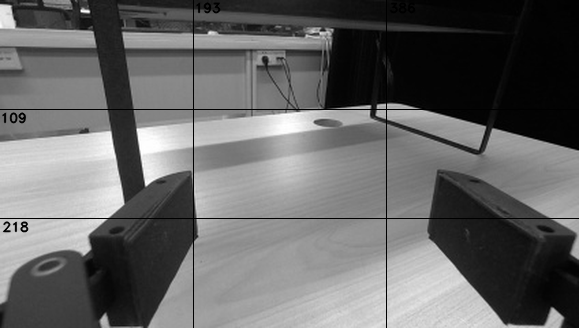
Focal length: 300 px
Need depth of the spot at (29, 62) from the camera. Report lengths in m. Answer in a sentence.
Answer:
It's about 1.050 metres away.
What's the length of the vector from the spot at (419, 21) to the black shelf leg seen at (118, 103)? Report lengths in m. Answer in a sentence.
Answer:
They're about 0.251 metres apart.
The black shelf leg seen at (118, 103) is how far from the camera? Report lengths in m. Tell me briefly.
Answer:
0.195 metres, roughly.
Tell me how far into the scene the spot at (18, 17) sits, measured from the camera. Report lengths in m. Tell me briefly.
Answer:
Roughly 1.554 metres from the viewpoint.
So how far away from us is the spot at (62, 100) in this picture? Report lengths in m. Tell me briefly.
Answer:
Depth: 1.120 metres.
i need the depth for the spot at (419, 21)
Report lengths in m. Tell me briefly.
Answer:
Somewhere near 0.258 metres.
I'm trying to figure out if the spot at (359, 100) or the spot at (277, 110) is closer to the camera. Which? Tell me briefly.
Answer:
Closer: the spot at (359, 100)
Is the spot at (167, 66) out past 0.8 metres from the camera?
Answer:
yep
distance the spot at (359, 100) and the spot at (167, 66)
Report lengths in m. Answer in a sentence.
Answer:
The distance is about 0.833 metres.
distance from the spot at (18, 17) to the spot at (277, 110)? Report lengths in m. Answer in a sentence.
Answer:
The distance is about 1.449 metres.
